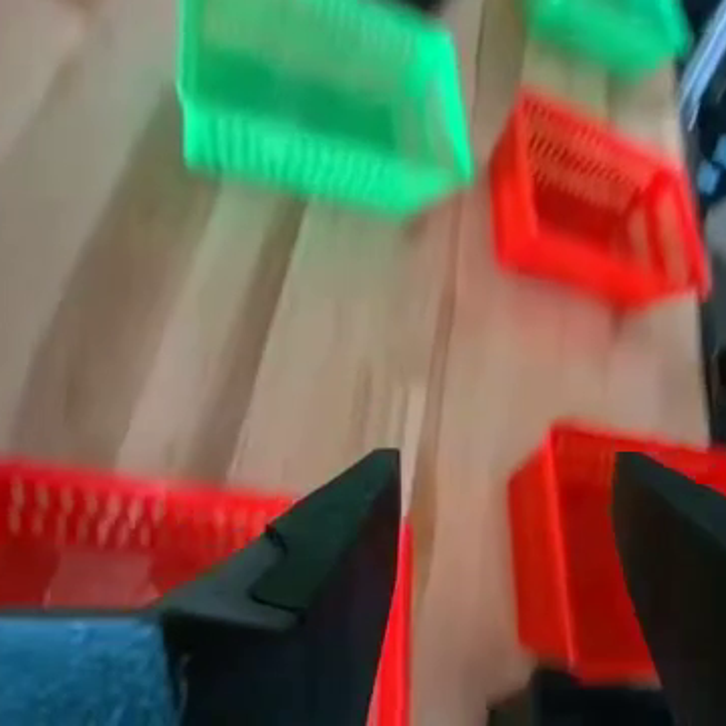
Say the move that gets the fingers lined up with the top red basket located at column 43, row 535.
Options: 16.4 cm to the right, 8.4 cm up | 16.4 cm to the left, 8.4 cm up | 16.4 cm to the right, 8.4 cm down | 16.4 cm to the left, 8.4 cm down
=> 16.4 cm to the left, 8.4 cm down
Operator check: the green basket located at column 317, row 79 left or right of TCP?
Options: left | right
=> left
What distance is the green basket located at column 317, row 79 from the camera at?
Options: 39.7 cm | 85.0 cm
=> 39.7 cm
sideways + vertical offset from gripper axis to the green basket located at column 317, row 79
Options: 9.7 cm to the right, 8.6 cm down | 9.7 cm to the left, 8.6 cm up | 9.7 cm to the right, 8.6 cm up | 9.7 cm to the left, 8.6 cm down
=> 9.7 cm to the left, 8.6 cm up
